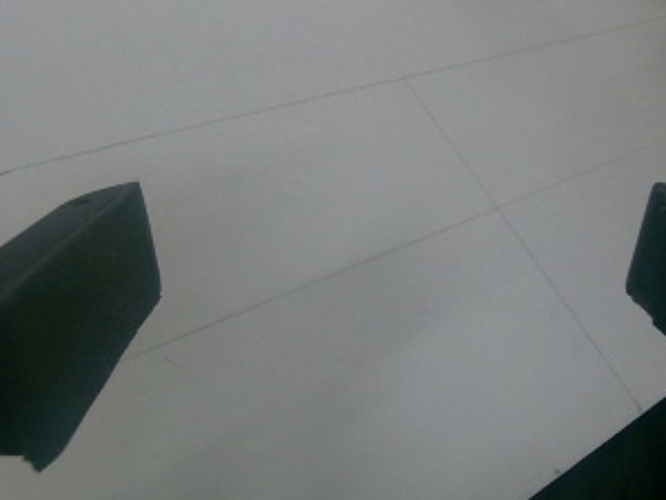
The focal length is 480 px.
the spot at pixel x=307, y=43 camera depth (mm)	267
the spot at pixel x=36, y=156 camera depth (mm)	205
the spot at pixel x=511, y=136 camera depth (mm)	259
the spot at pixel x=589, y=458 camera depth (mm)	182
